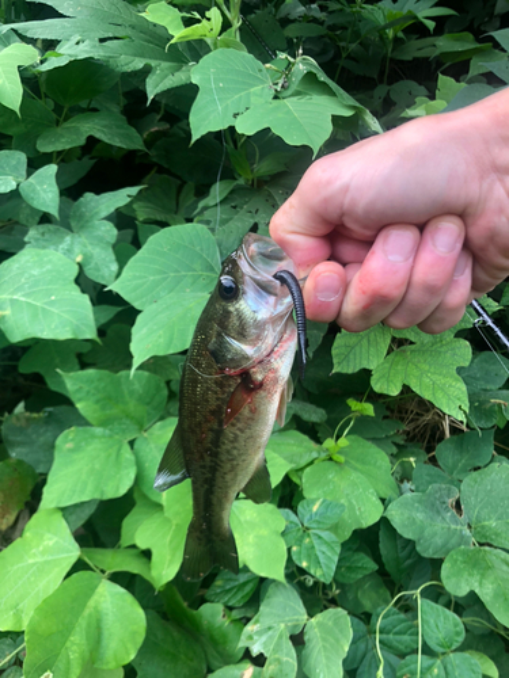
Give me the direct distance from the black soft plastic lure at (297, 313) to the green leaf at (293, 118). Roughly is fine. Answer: About 19 centimetres.
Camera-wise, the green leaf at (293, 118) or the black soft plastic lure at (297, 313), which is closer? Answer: The black soft plastic lure.
